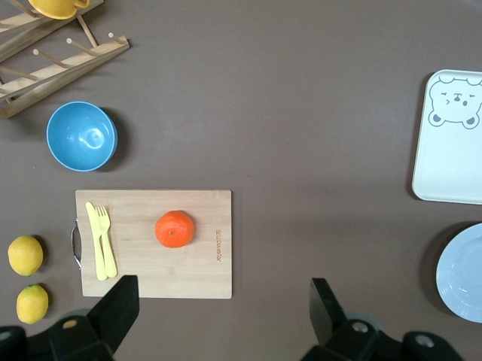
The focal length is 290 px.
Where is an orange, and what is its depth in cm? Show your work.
Location: (175, 227)
Opposite edges: (159, 240), (191, 219)
Size in pixels = sqrt((191 - 159)^2 + (240 - 219)^2) = 38 px
True size ≈ 7.4 cm
Distance = focal length * true size / size in pixels = 290 * 7.4 / 38 = 56.5 cm
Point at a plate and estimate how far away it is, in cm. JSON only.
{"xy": [459, 267], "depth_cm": 62.2}
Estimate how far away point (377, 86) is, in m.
0.597
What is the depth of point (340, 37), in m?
0.587
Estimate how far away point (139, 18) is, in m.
0.589
